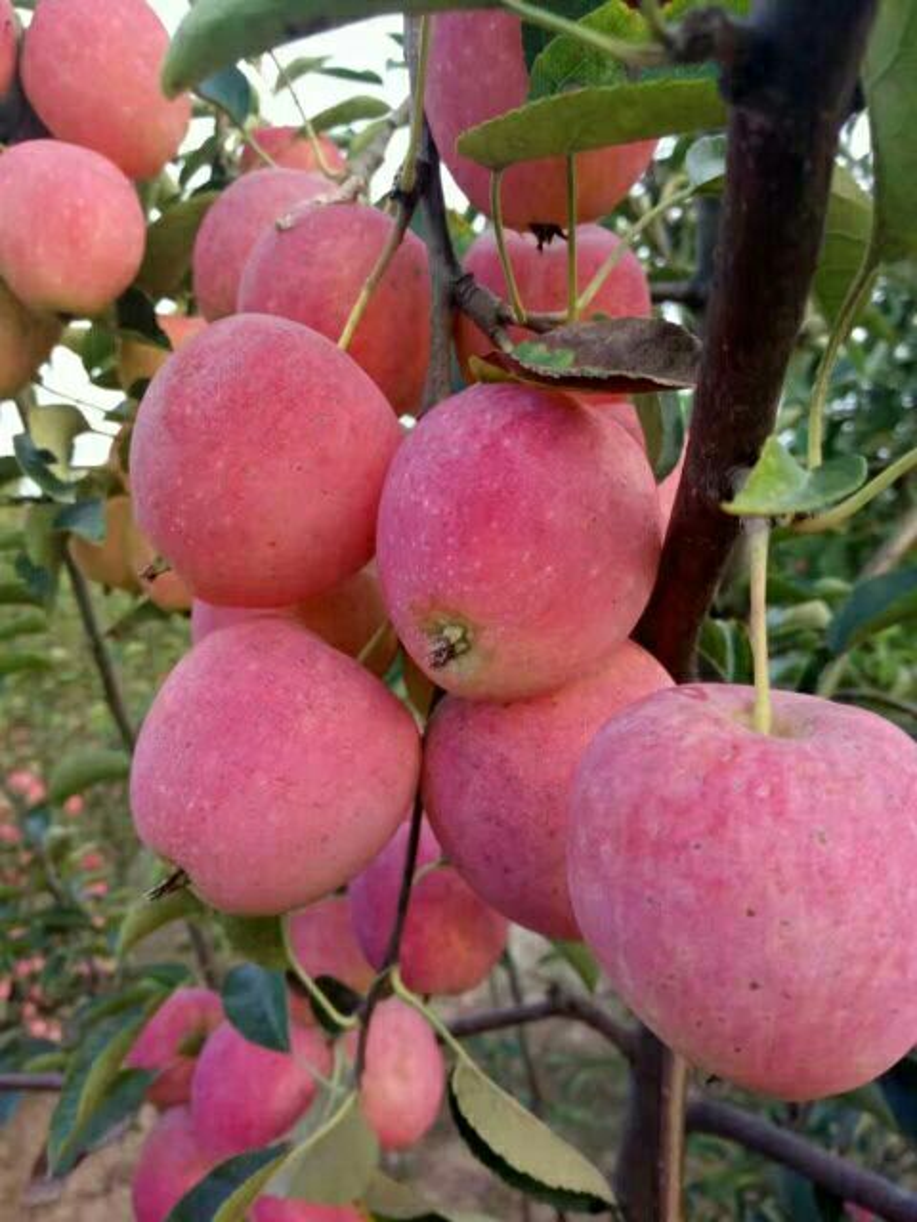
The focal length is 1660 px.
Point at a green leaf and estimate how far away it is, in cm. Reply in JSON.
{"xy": [595, 121], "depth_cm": 26.8}
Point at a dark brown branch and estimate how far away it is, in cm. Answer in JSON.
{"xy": [100, 653], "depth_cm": 60.3}
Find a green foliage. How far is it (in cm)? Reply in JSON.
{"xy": [522, 1144], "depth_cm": 34.7}
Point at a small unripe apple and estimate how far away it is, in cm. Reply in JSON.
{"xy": [516, 539], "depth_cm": 28.0}
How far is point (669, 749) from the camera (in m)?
0.254
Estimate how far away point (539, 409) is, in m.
0.286
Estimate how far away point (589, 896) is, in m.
0.260
